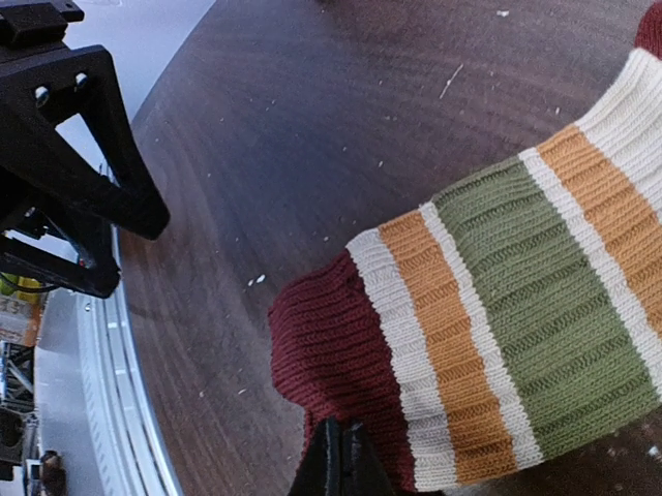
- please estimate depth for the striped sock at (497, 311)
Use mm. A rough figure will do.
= 87
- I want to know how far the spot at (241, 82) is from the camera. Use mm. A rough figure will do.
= 240
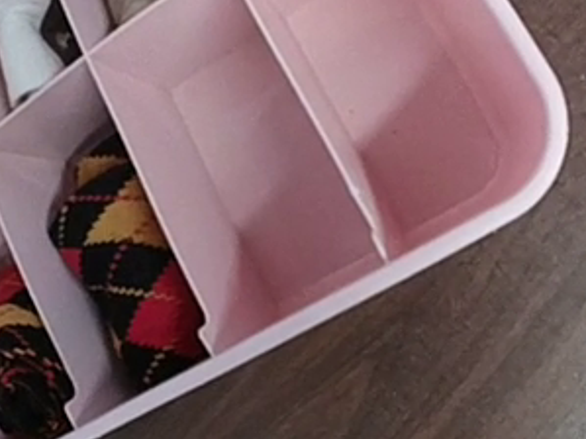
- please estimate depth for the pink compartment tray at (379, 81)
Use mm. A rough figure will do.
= 255
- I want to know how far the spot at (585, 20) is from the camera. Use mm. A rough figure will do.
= 238
